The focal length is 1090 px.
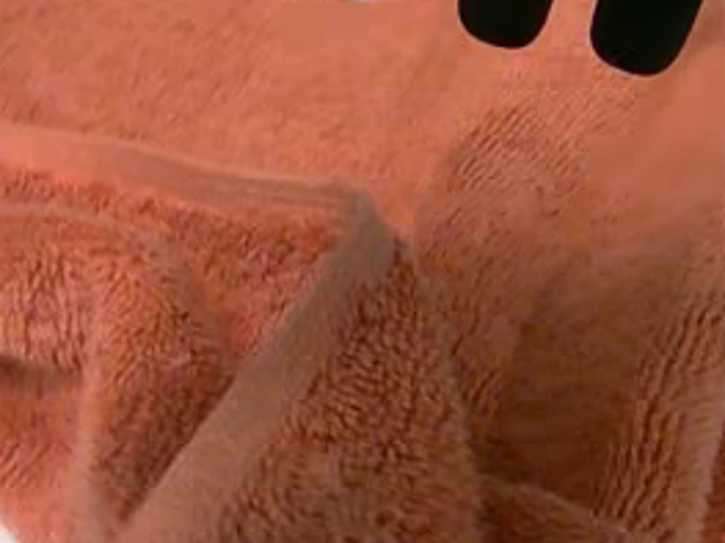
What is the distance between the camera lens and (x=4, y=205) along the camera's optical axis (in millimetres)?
248

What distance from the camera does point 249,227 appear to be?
0.243 m

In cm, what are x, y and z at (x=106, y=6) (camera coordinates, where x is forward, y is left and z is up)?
(36.2, 8.5, 8.8)

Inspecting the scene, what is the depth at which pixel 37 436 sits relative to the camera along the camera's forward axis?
0.705 feet

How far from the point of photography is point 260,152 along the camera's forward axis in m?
0.303

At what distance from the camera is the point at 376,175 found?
11.45 inches

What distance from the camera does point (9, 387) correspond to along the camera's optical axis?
0.221 metres

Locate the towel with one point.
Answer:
(370, 508)

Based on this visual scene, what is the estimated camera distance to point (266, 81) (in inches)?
13.05

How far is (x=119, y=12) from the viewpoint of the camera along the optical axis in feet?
1.181

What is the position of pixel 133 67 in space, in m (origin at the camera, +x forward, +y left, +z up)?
(0.337, 0.071, 0.063)

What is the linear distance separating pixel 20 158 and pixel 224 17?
120 millimetres
